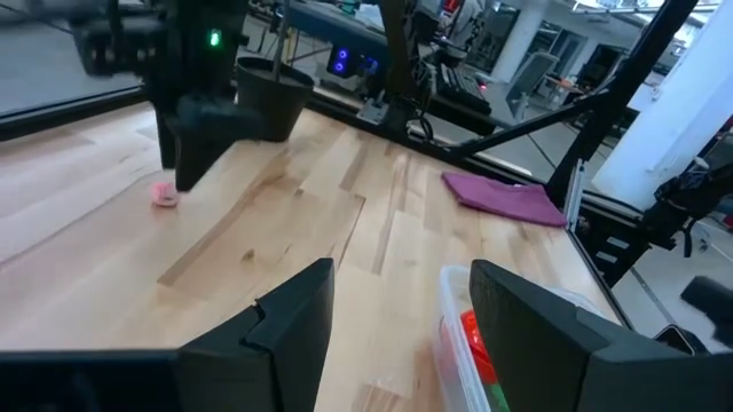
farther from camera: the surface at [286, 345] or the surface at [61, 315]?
the surface at [61, 315]

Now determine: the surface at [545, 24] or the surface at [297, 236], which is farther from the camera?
the surface at [545, 24]

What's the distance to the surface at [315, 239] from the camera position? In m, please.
0.408 metres

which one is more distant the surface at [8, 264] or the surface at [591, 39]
the surface at [591, 39]

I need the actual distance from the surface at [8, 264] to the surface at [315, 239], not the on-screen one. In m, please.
0.246 metres

